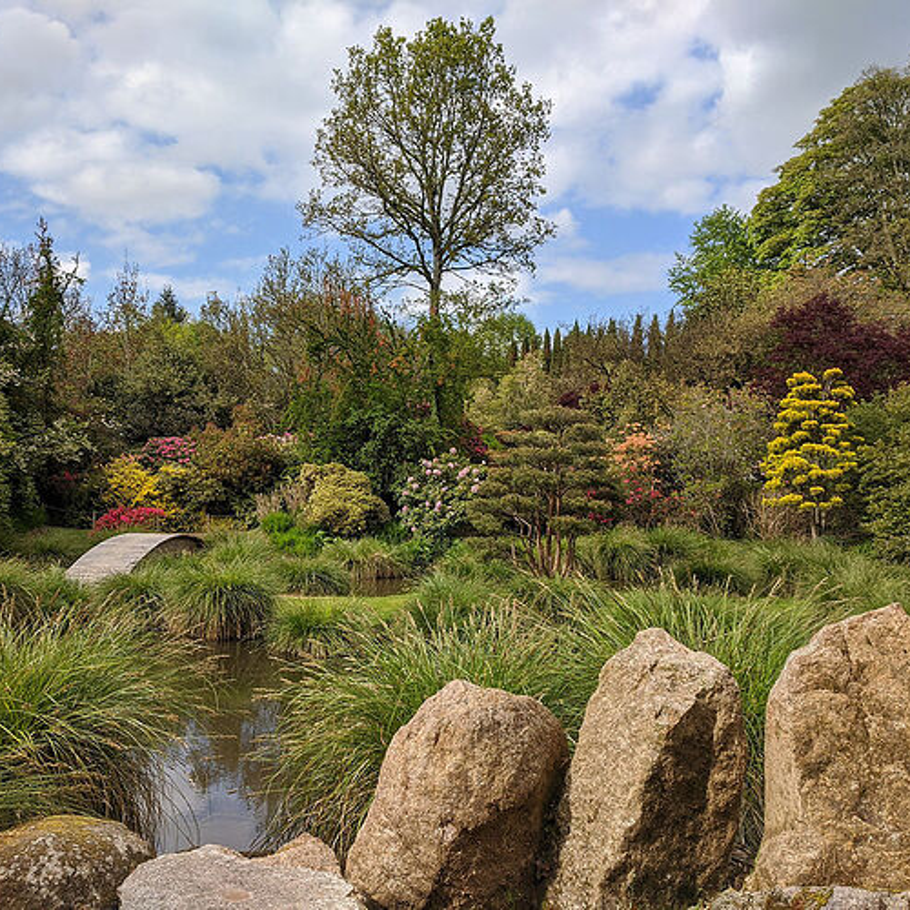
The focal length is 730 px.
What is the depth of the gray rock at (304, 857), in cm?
316.0
